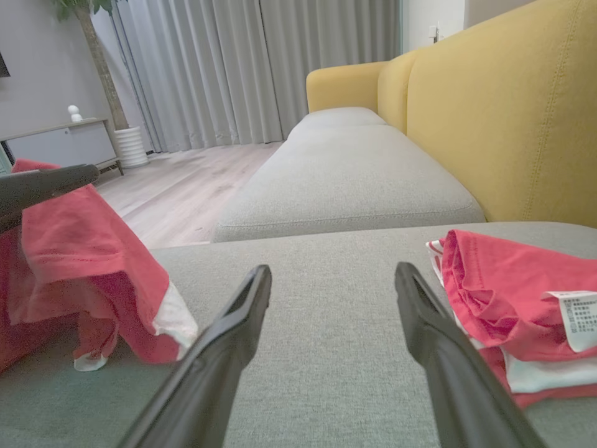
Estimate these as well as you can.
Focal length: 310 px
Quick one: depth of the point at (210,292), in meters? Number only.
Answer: 0.313
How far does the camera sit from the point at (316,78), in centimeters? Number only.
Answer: 265.6
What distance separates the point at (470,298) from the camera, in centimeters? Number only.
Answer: 20.9
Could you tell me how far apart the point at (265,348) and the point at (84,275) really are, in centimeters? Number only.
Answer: 12.7
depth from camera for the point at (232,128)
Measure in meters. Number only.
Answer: 3.787
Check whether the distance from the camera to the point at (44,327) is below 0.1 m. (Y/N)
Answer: N
